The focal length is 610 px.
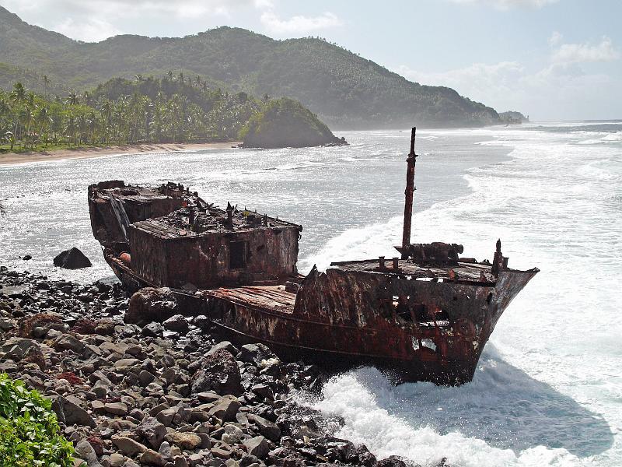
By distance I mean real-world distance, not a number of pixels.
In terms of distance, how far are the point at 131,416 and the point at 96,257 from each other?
63.8 feet

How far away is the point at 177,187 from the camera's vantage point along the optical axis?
2816 centimetres

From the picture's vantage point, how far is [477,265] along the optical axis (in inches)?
582

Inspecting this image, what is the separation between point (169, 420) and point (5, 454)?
4.19 meters

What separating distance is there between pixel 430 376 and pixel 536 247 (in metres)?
14.7

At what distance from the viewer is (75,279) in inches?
947

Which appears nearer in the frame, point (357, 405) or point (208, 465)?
point (208, 465)

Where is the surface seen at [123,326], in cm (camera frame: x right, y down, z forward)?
(-485, 240, 1573)

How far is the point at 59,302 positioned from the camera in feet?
61.8

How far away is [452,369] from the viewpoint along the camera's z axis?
43.8 feet

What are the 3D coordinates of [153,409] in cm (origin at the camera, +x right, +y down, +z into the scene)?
(-271, 301, 1046)

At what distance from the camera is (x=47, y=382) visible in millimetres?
10312

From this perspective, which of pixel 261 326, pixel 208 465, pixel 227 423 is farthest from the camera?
pixel 261 326

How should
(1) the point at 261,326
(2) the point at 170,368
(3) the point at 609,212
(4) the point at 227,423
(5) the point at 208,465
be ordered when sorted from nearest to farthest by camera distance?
(5) the point at 208,465 < (4) the point at 227,423 < (2) the point at 170,368 < (1) the point at 261,326 < (3) the point at 609,212

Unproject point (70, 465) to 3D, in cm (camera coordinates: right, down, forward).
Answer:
(-272, 261, 688)

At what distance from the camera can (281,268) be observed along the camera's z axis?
1870 cm

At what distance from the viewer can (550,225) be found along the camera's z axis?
30406 mm

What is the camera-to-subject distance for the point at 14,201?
153 feet

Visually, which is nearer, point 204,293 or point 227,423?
point 227,423

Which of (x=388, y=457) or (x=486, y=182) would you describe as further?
(x=486, y=182)

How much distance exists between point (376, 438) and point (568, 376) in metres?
5.68

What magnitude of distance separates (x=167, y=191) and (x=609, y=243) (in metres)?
19.4

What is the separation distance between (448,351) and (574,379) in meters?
3.54
